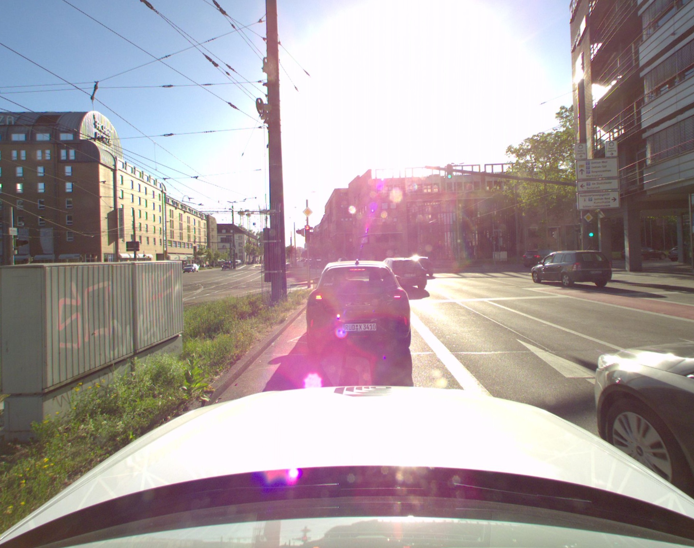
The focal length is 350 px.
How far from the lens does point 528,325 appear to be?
7415mm

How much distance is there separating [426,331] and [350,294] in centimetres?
240

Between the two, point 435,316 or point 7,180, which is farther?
point 7,180

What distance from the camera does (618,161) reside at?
19.0 metres

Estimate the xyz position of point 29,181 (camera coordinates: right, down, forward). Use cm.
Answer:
(-5326, -1550, 5996)

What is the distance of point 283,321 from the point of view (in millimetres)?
7952

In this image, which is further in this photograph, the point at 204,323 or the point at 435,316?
the point at 435,316

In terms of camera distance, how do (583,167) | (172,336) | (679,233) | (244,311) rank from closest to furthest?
(172,336)
(244,311)
(583,167)
(679,233)

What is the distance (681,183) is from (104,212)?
74802mm

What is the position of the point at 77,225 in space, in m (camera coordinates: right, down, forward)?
(-45.53, -8.13, 60.56)

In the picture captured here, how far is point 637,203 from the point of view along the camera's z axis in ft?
70.7

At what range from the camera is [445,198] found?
238ft

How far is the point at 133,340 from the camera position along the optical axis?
4260 mm

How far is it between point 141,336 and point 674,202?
29.3 meters

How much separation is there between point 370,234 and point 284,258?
6516cm

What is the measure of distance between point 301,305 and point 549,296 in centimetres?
845

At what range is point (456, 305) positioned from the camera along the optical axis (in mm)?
10481

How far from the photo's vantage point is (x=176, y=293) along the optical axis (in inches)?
206

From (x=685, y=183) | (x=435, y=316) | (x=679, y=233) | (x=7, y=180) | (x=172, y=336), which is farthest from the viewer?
(x=7, y=180)

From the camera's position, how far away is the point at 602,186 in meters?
19.3

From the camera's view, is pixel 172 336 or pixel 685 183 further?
pixel 685 183

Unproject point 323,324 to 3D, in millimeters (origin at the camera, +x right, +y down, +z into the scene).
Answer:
(-343, 754, 5434)

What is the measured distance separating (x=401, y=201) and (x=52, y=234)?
63.1 metres
